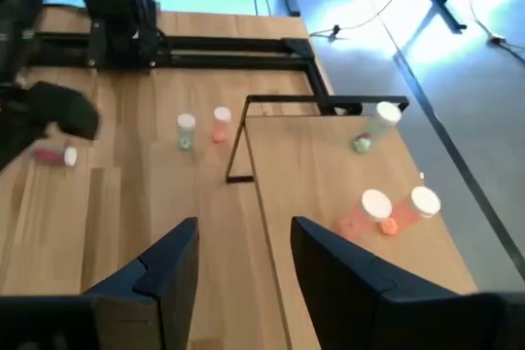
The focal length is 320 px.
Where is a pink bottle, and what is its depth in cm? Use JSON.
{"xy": [370, 212], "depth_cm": 25.8}
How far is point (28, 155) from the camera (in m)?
0.468
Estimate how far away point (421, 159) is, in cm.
171.2
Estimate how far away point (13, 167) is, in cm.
45.5
